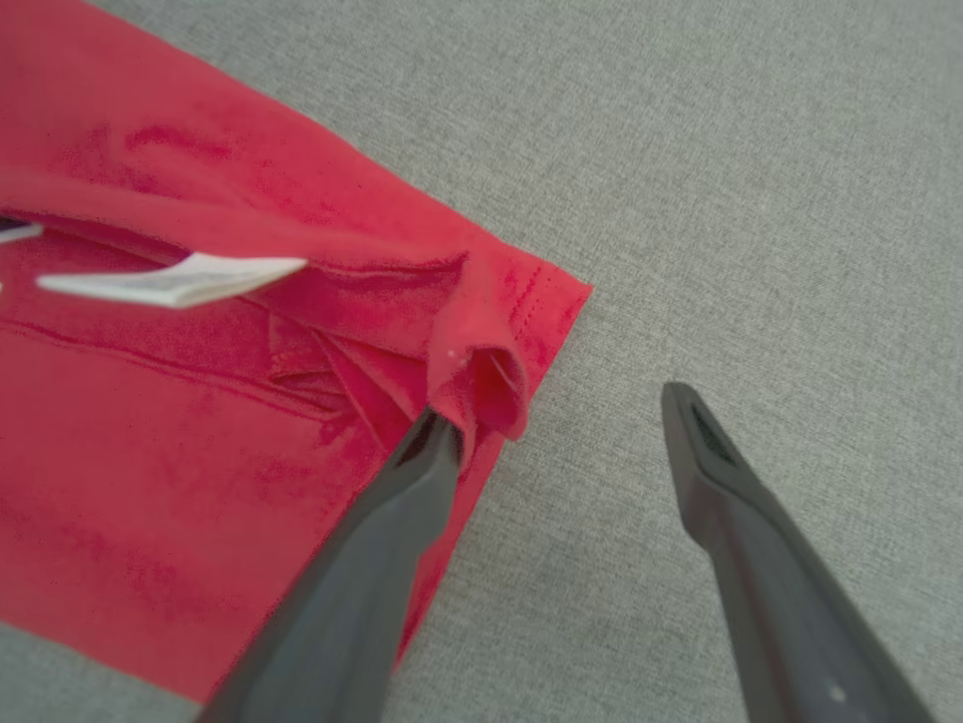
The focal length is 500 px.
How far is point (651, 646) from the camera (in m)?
0.144
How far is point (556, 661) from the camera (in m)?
0.140
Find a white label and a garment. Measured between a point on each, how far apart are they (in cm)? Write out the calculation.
White label: pixel (203, 279), depth ≈ 10.6 cm
Garment: pixel (144, 443), depth ≈ 12.6 cm
Difference in the image plane ≈ 4.9 cm
Depth difference = 12.6 − 10.6 = 2.0 cm
Total distance = √(difference in the image plane² + depth difference²) = √(4.9² + 2.0²) = 5.3 cm
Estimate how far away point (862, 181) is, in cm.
19.3
